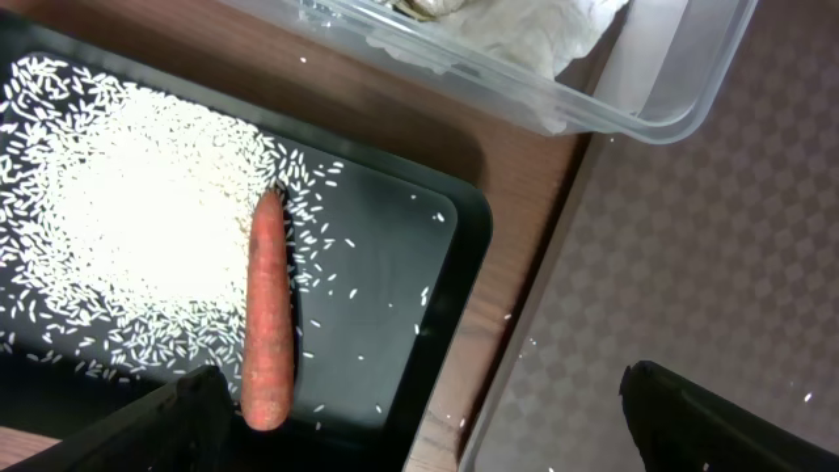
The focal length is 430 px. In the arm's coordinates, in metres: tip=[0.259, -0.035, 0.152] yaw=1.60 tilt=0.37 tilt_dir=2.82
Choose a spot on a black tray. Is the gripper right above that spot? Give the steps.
Black tray: pixel (421, 251)
Spot straight below the gripper: (385, 264)
Error right in the picture: about 0.022 m
Error up in the picture: about 0.008 m
Picture right, in the arm's axes = (cos(yaw), sin(yaw)) = (cos(1.60), sin(1.60)) = (-0.029, 1.000)
Picture up, in the arm's axes = (-sin(yaw), cos(yaw)) = (-1.000, -0.029)
Move = error right * picture right + error up * picture up = 0.022 * (-0.029, 1.000) + 0.008 * (-1.000, -0.029) = (-0.009, 0.022) m
New position = tip + move = (0.259, -0.035) + (-0.009, 0.022) = (0.250, -0.013) m
Length of the move = sqrt((-0.009)^2 + 0.022^2) = 0.024 m
Lined up (within 0.02 m)? 0.024 >= 0.02, so no
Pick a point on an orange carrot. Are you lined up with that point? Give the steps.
Orange carrot: pixel (269, 341)
Spot straight below the gripper: (385, 264)
Error right in the picture: about -0.062 m
Error up in the picture: about -0.037 m
Picture right, in the arm's axes = (cos(yaw), sin(yaw)) = (cos(1.60), sin(1.60)) = (-0.029, 1.000)
Picture up, in the arm's axes = (-sin(yaw), cos(yaw)) = (-1.000, -0.029)
Move = error right * picture right + error up * picture up = -0.062 * (-0.029, 1.000) + (-0.037) * (-1.000, -0.029) = (0.039, -0.061) m
New position = tip + move = (0.259, -0.035) + (0.039, -0.061) = (0.298, -0.096) m
Length of the move = sqrt(0.039^2 + (-0.061)^2) = 0.072 m
Lined up (within 0.02 m)? 0.072 >= 0.02, so no
